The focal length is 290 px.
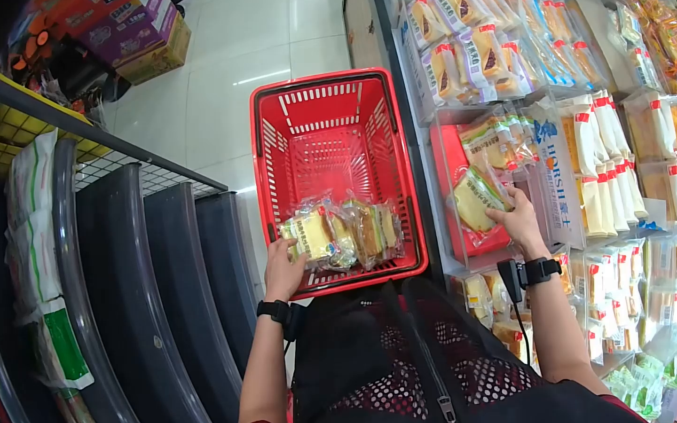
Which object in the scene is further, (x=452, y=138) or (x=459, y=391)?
(x=452, y=138)

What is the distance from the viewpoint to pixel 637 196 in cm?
33.7

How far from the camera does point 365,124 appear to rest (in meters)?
0.832

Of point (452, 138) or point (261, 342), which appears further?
point (452, 138)

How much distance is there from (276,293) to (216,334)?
0.559 m

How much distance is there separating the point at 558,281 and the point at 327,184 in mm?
668

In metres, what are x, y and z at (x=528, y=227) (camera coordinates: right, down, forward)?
(0.281, 0.021, 0.365)

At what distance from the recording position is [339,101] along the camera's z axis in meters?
0.719

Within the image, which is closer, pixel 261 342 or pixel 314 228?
pixel 261 342

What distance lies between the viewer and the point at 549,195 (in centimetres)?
44.9

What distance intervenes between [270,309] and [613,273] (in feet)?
2.056

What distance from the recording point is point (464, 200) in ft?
1.607

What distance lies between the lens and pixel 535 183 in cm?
48.9

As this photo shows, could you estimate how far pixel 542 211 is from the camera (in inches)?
19.05

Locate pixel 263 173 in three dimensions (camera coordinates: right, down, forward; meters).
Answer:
(-0.165, -0.084, 0.616)

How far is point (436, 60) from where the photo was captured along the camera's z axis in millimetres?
489

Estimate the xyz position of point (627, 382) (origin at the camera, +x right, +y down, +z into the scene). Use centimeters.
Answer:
(60.6, 37.2, 29.5)

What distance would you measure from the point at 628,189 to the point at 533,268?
29.2cm

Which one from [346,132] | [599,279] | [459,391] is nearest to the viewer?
[459,391]

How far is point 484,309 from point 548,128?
361mm

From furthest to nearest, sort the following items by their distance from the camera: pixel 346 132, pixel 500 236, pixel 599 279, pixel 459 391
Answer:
1. pixel 346 132
2. pixel 500 236
3. pixel 599 279
4. pixel 459 391

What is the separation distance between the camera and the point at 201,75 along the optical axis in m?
1.450

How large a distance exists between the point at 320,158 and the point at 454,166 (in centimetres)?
43.6
